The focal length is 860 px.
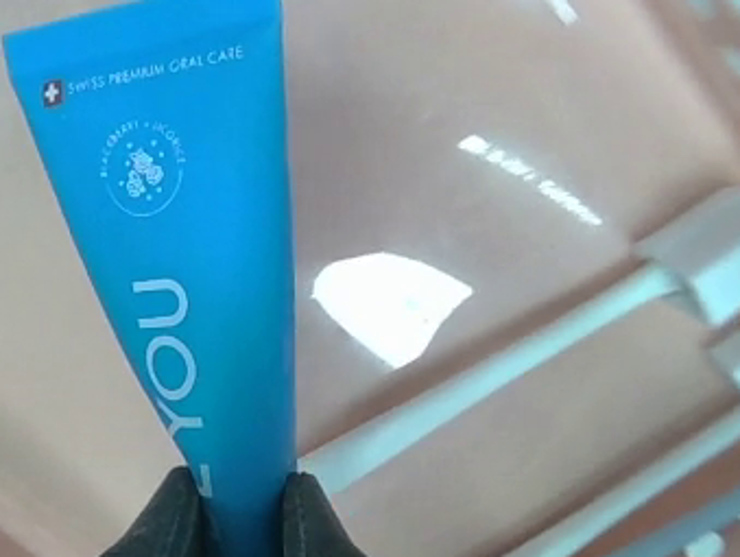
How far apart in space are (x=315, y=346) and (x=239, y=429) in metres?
0.080

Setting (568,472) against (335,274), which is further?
(568,472)

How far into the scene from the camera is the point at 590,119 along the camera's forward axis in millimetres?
188

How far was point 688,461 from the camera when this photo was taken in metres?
0.209

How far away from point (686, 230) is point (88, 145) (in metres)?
0.128

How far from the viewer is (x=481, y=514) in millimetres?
218

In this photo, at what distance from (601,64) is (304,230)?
7.0 cm

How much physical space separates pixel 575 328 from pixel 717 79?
0.057m

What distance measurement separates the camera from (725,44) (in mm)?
168

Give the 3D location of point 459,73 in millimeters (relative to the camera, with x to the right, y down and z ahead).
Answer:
(18, -41, 183)

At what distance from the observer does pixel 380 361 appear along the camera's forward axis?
0.202 m

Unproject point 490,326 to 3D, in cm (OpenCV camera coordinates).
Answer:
(2.7, 1.2, 20.2)

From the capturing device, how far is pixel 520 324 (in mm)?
202

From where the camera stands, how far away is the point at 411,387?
205 mm

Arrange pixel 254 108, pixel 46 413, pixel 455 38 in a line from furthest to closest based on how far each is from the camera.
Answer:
1. pixel 46 413
2. pixel 455 38
3. pixel 254 108

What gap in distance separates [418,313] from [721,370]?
0.243 ft

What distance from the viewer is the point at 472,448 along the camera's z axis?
0.694ft

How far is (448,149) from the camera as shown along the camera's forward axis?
188mm

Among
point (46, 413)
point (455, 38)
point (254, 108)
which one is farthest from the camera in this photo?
point (46, 413)

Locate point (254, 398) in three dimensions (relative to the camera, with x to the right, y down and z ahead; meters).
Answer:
(-0.017, 0.017, 0.121)

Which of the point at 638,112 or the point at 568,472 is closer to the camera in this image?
the point at 638,112
